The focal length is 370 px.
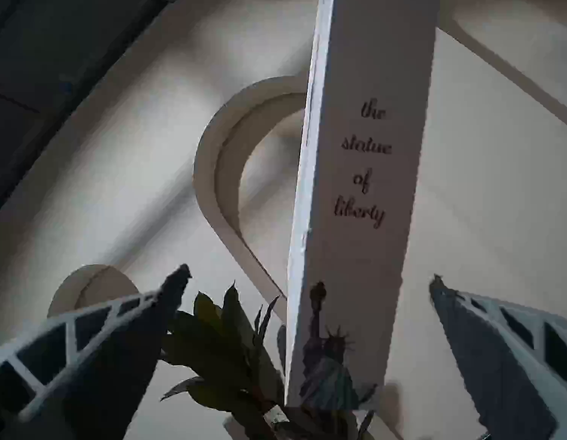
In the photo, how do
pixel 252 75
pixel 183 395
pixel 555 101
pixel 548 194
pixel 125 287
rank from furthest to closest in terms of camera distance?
pixel 125 287 > pixel 183 395 > pixel 252 75 > pixel 555 101 > pixel 548 194

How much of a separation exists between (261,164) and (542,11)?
1.499 meters

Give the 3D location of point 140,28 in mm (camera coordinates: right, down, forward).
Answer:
(-845, -1100, 2019)

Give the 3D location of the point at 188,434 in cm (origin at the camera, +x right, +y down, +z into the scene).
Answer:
(-46.5, 104.1, 176.3)

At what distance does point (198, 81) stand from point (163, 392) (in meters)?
1.559

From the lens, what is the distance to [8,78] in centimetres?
325.9

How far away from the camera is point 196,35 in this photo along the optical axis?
6.037ft

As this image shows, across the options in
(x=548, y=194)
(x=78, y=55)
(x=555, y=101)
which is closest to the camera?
(x=548, y=194)

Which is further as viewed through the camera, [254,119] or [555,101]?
[254,119]

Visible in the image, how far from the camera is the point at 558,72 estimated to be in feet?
4.377

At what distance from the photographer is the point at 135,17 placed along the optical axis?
1977mm

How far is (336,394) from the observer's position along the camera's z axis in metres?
0.153

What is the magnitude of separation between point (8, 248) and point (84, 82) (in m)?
1.128

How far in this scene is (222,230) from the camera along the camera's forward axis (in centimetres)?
171.5

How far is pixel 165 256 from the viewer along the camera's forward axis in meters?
1.728

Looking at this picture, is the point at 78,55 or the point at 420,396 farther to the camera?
the point at 78,55

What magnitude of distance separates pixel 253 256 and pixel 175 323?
22.80 inches

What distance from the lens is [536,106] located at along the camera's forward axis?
3.928ft

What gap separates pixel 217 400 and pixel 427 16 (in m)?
1.368

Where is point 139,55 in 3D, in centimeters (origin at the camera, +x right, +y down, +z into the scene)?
(-81.9, -91.2, 197.6)

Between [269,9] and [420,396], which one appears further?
[269,9]

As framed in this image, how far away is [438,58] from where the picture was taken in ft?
4.455

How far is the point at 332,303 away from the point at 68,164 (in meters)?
2.327
